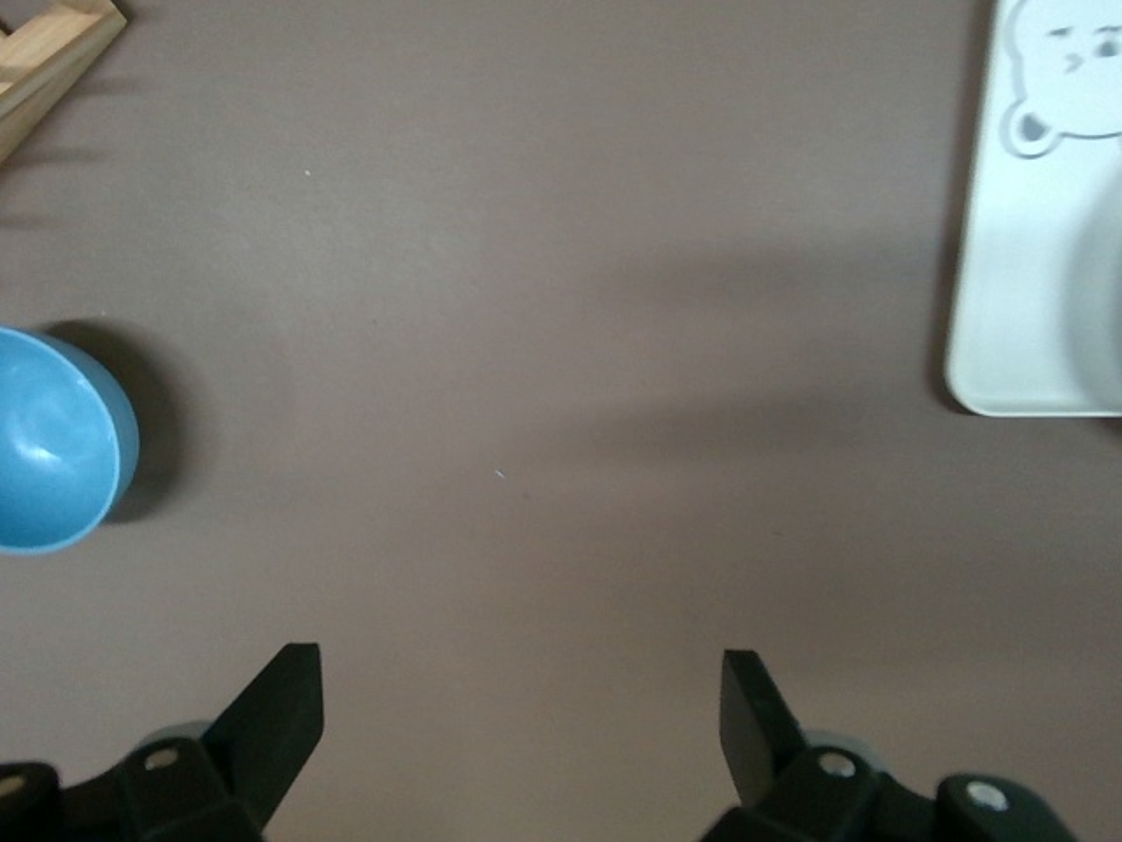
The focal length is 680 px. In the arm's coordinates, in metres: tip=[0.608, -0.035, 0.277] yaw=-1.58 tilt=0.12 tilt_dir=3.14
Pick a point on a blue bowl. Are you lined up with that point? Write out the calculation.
Blue bowl: at (53, 441)
Where the gripper would land: (549, 436)
Error right in the image ≈ -0.315 m
Error up in the image ≈ 0.007 m
Image right, in the arm's axes = (cos(yaw), sin(yaw)) = (cos(-1.58), sin(-1.58)) = (-0.009, -1.000)
Image up, in the arm's axes = (-sin(yaw), cos(yaw)) = (1.000, -0.009)
Move = error right × image right + error up × image up = -0.315 × (-0.009, -1.000) + 0.007 × (1.000, -0.009) = (0.010, 0.315) m
Target = tip + move = (0.608, -0.035) + (0.010, 0.315) = (0.618, 0.280) m
Length of the move = √(0.010² + 0.315²) = 0.315 m
Lined up (within 0.02 m)? 0.315 ≥ 0.02, so no
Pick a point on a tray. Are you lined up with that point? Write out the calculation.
Tray: at (1035, 264)
Where the gripper would land: (549, 436)
Error right in the image ≈ 0.301 m
Error up in the image ≈ 0.102 m
Image right, in the arm's axes = (cos(yaw), sin(yaw)) = (cos(-1.58), sin(-1.58)) = (-0.009, -1.000)
Image up, in the arm's axes = (-sin(yaw), cos(yaw)) = (1.000, -0.009)
Move = error right × image right + error up × image up = 0.301 × (-0.009, -1.000) + 0.102 × (1.000, -0.009) = (0.099, -0.302) m
Target = tip + move = (0.608, -0.035) + (0.099, -0.302) = (0.707, -0.337) m
Length of the move = √(0.099² + (-0.302)²) = 0.318 m
Lined up (within 0.02 m)? 0.318 ≥ 0.02, so no
